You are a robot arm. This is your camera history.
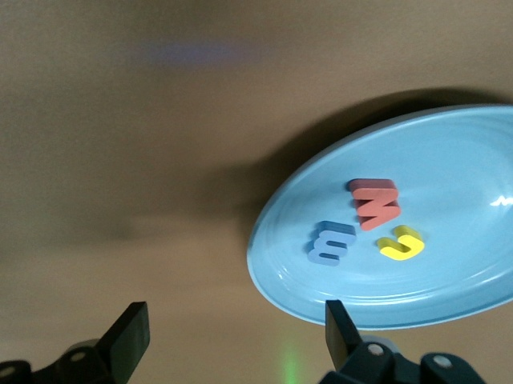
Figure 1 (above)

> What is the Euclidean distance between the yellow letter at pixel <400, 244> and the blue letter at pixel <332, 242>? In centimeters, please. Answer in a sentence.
Going straight from the yellow letter at pixel <400, 244> to the blue letter at pixel <332, 242> covers 4.6 cm.
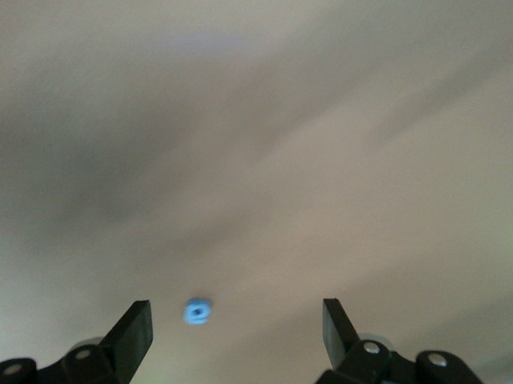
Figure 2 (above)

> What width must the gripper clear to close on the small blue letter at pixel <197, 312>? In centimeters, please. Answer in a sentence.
The span of the small blue letter at pixel <197, 312> from edge to edge is 2.7 cm.
